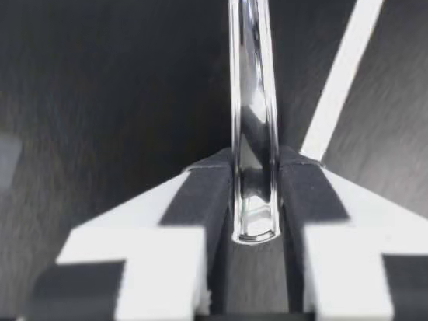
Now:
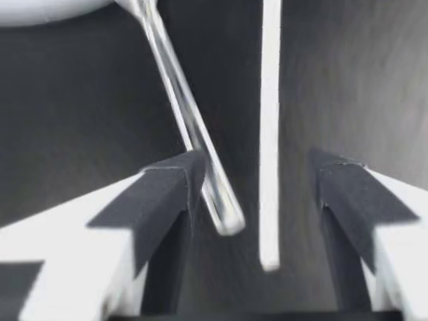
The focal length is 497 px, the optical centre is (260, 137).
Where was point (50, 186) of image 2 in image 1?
[21, 24]
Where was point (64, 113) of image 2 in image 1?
out of view
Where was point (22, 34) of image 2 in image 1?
out of view
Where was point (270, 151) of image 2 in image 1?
[339, 90]
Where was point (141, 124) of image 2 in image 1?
out of view
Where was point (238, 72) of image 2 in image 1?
out of view
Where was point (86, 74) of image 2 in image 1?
out of view
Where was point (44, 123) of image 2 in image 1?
out of view
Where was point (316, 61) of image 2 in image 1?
out of view
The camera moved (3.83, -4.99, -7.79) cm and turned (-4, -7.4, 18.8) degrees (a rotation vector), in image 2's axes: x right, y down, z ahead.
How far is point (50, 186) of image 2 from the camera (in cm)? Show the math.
In image 1: (21, 24)
Lens distortion: small
With the camera's turn undone = (21, 24) rotated by (4, 7.4, -18.8) degrees = (65, 65)
Disparity in y = 65 - 186 = -121 px
Pixels from centre = 65 - 137 = -72 px
Depth = (focal length * move down - pixels from centre * move ahead) / disparity = (497 * (-4.99) - (-72) * (-7.79)) / (-121) = (-2480.03 - 560.88) / (-121) = -3040.91 / (-121) = 25.1 cm
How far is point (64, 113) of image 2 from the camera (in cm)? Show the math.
In image 1: out of view, so can't triangulate
Estimated depth ~ 24.4 cm
